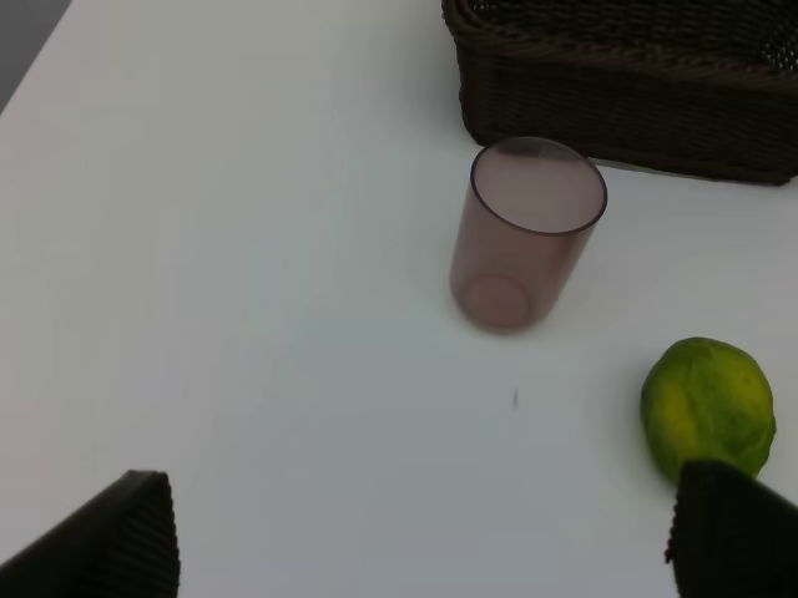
- Is the green fruit seen at (707,398) found to the left or right of the mauve cup seen at (536,199) in this wrist-cam image?
A) right B) left
- A)
- In image coordinates, must the dark brown basket seen at (677,86) move up or down to reach the mauve cup seen at (536,199)?
A) up B) down
- B)
- Is the width of the mauve cup seen at (536,199) smaller than 30 mm?
A) No B) Yes
- A)
- Relative to the photo, should the mauve cup seen at (536,199) be pushed down or up so it arrives at the green fruit seen at (707,398)?
A) down B) up
- A)
- If the robot picked up the dark brown basket seen at (677,86), which horizontal direction would it need to carry it to reach the mauve cup seen at (536,199)?
A) left B) right
- A)
